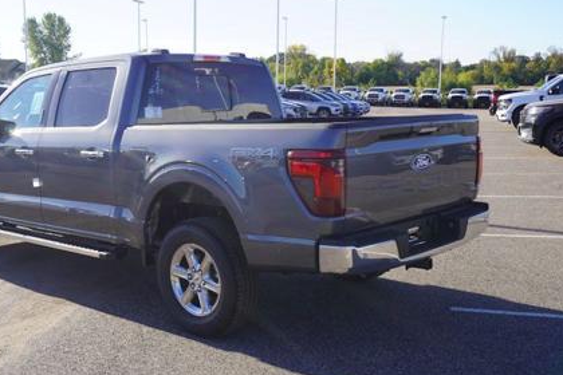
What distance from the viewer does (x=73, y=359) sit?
424 cm

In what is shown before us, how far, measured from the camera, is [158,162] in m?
4.76

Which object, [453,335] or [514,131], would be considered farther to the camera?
[514,131]

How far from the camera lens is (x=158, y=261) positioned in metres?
4.80

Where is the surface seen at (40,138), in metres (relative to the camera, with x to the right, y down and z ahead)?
(-2.04, -0.42, 5.73)

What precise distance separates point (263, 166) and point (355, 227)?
0.66 meters

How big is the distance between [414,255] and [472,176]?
117 cm

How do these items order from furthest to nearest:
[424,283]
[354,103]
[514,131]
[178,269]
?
[354,103] → [514,131] → [424,283] → [178,269]

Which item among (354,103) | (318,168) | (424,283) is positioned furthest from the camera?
(354,103)

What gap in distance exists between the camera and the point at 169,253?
4751 mm

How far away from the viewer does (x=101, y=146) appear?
518 centimetres

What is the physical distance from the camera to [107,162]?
513 cm

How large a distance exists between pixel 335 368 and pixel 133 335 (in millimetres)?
1424

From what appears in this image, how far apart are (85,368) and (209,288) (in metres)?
0.97

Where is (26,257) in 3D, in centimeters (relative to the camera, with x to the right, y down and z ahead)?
(-257, 71, 680)

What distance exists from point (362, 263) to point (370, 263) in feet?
0.18

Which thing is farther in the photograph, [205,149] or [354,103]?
[354,103]

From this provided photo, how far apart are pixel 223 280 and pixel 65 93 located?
2.39m

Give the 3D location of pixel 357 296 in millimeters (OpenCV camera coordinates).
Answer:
(607, 882, 5657)

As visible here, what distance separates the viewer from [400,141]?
4482 mm

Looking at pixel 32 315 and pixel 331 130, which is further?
pixel 32 315

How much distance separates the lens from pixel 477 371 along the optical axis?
4186 millimetres

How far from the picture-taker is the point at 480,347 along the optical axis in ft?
15.0
